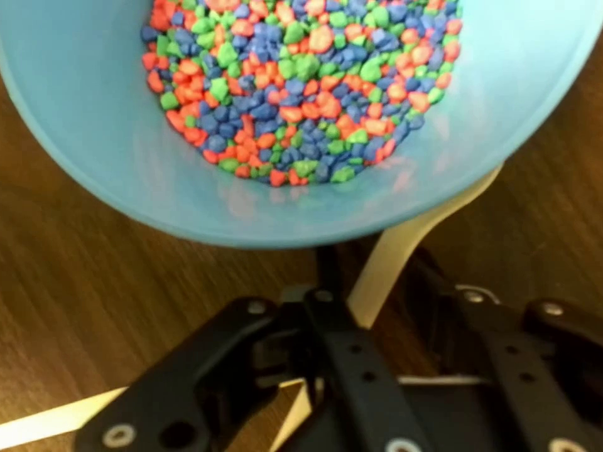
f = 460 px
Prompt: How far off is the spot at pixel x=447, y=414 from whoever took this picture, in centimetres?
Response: 8.7 cm.

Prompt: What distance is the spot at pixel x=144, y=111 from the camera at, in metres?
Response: Roughly 0.175 m.

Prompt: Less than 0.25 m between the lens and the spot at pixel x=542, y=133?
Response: Yes.

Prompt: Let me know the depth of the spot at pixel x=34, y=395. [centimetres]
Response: 18.9 cm or so.

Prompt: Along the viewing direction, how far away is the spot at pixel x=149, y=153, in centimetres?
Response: About 15.9 cm.

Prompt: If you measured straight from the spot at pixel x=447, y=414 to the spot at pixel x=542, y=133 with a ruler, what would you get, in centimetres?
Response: About 13.1 cm, straight-line.

